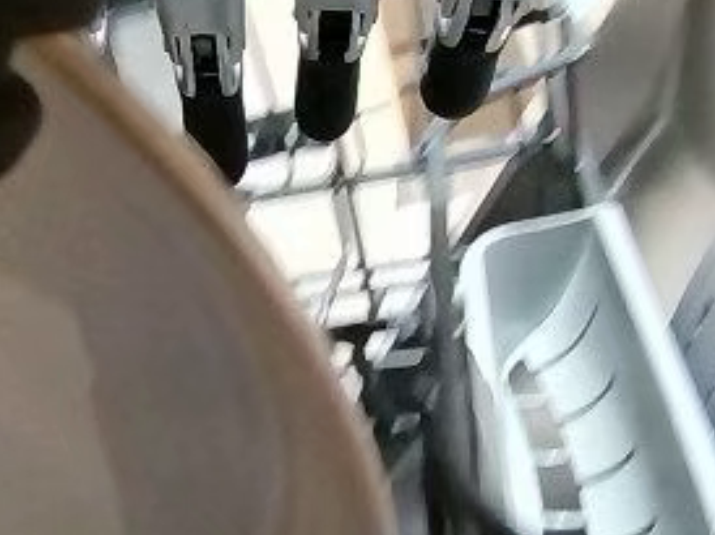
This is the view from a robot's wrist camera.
**Which is more close to camera, point (82, 1) or point (14, 230)?**
point (82, 1)

**Depth check: is point (69, 150) in front of point (473, 50) from the camera's point of view?**
yep

**How far is point (473, 50) from point (181, 152)? [cm] Leave out the unit.**
7.8

**camera to point (181, 152) distance pls
[cm] Leave out the unit.**
10.0

**How far off is point (330, 392) from whoever took this picture? [cm] Leave out the unit.**
10.3

**Find the distance between point (82, 1) and point (14, 230). [cm] Leave out the unit.**
5.0

